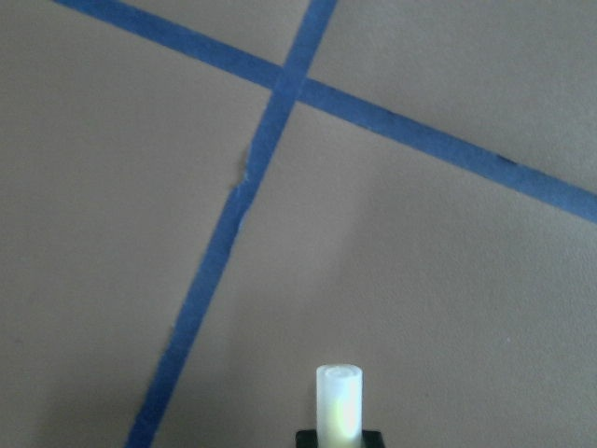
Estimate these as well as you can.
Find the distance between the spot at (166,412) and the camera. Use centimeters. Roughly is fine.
~17 centimetres.
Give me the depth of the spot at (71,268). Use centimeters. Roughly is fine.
~18 centimetres.
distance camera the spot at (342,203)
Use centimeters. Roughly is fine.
~17 centimetres.
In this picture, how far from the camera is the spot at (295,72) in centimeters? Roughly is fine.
~17 centimetres.
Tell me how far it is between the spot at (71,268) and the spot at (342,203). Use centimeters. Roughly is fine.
~11 centimetres.
